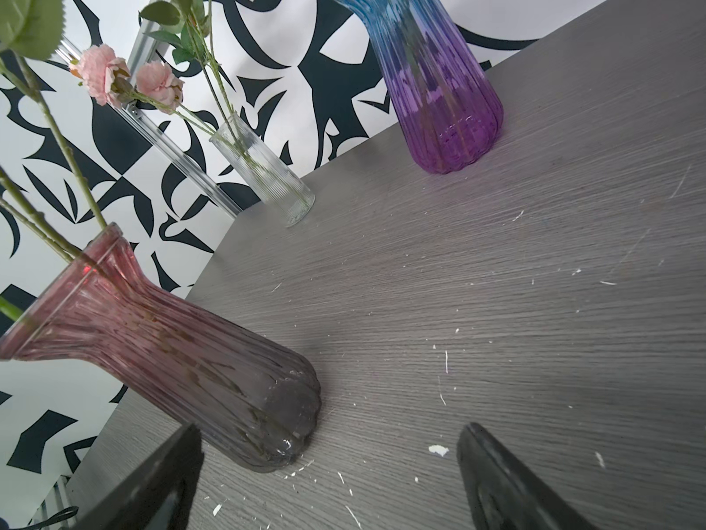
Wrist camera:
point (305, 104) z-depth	64.3 cm
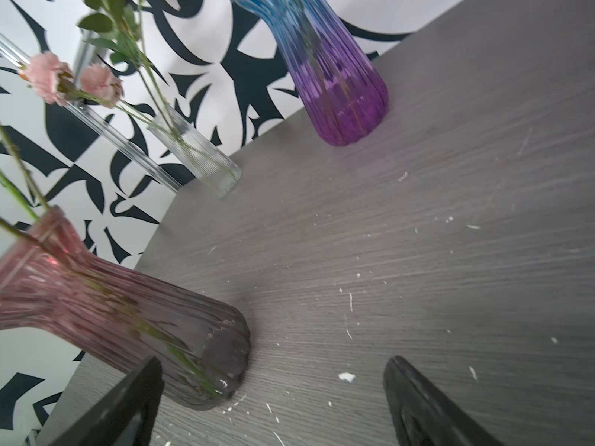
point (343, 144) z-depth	37.5 cm
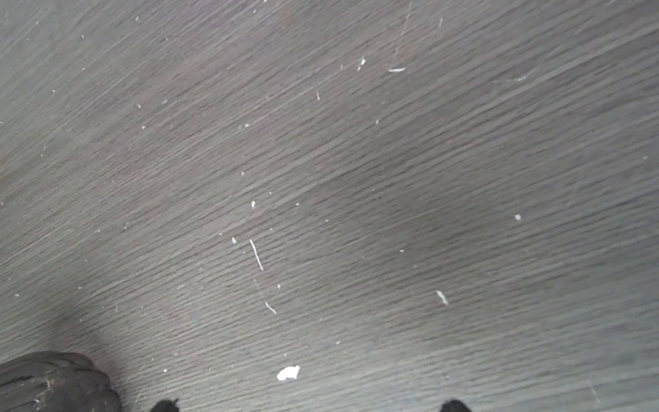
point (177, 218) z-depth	21.9 cm
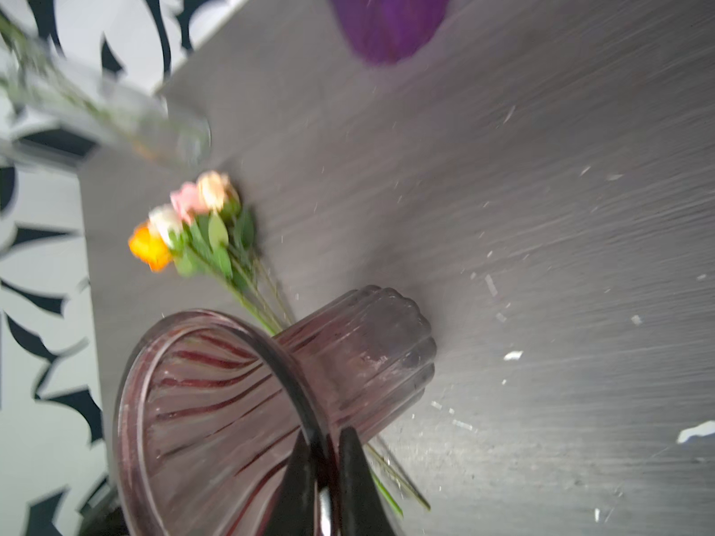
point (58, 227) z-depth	61.2 cm
